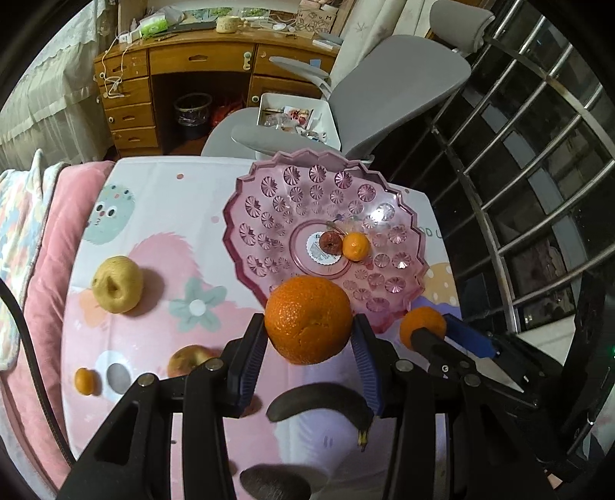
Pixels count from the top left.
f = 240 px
Prompt: Based on the photo, is the tangerine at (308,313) too wide to grip with fingers that open to 2 cm? Return JSON.
Response: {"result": true}

Prompt: The blackened banana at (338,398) is the target. Does the tangerine need to go farther from the camera or closer to it to reach it? Answer with one word. Return JSON.
Response: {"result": "farther"}

Prompt: On screen, is the blackened banana positioned down or up compared with the tangerine? Return JSON.
Response: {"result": "down"}

